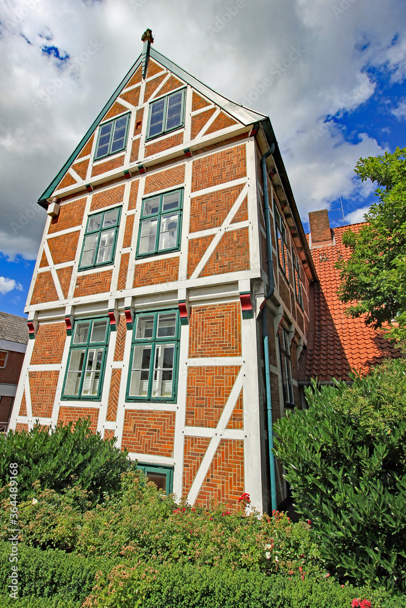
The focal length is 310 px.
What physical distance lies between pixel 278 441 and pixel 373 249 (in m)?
5.65

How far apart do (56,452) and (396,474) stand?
5273mm

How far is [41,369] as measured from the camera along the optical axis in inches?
351

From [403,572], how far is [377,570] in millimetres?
310

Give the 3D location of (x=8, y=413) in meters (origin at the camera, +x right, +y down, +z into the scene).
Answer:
(-13.59, 7.67, 21.39)

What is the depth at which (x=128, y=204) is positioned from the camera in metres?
9.09

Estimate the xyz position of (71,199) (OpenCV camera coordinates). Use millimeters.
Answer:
(-4550, -3634, 10609)

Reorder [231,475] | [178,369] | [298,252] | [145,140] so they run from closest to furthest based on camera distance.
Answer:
[231,475], [178,369], [145,140], [298,252]

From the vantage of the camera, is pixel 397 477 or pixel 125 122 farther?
pixel 125 122

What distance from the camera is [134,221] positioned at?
8.73 m

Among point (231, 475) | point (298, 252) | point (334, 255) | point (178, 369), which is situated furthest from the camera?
point (334, 255)

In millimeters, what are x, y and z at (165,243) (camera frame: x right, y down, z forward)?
(-993, -1594, 8070)

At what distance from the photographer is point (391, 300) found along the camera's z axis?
24.8 ft

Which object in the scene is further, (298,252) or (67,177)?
(298,252)

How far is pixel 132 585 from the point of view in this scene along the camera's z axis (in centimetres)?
303

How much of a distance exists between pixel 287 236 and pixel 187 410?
7.42 m

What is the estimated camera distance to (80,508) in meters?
4.92

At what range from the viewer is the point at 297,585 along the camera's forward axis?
9.95 feet

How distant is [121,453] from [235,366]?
9.84ft

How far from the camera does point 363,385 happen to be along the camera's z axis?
418cm

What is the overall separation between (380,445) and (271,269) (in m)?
4.45

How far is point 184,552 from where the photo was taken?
388 centimetres

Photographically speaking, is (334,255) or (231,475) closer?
(231,475)
